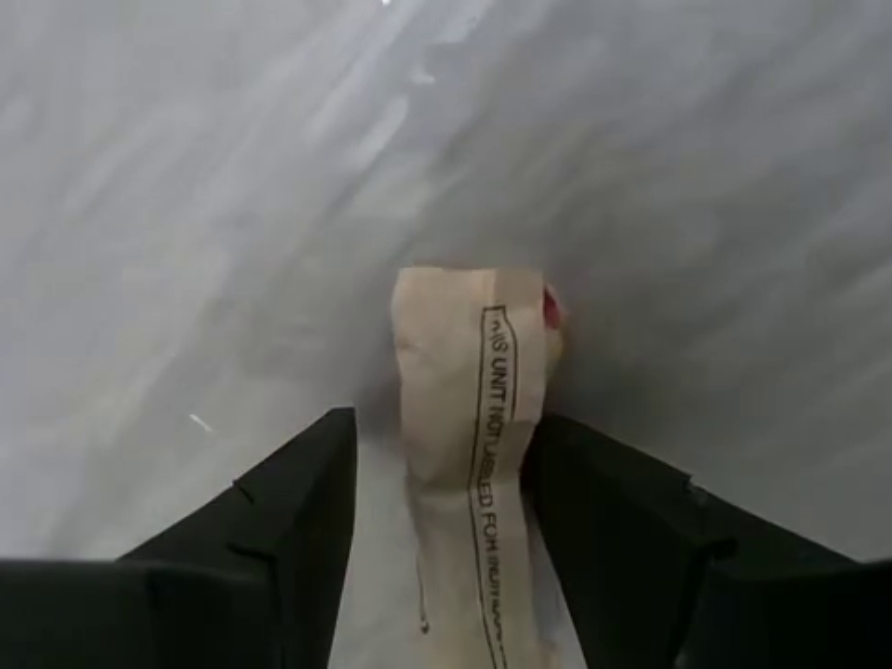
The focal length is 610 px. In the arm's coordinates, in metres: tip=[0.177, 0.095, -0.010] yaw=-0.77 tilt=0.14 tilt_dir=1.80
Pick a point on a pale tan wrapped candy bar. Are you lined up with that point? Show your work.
Pale tan wrapped candy bar: pixel (465, 446)
Where the gripper would land: (443, 445)
Error right in the image: about 0.004 m
Error up in the image: about 0.006 m
Image right, in the arm's axes = (cos(yaw), sin(yaw)) = (cos(-0.77), sin(-0.77)) = (0.718, -0.696)
Image up, in the arm's axes = (-sin(yaw), cos(yaw)) = (0.696, 0.718)
Move = error right * image right + error up * image up = 0.004 * (0.718, -0.696) + 0.006 * (0.696, 0.718) = (0.007, 0.002) m
Goal = tip + move = (0.177, 0.095) + (0.007, 0.002) = (0.184, 0.097) m
Length of the move = sqrt(0.007^2 + 0.002^2) = 0.007 m
Lined up (within 0.02 m)? 0.007 < 0.02, so yes
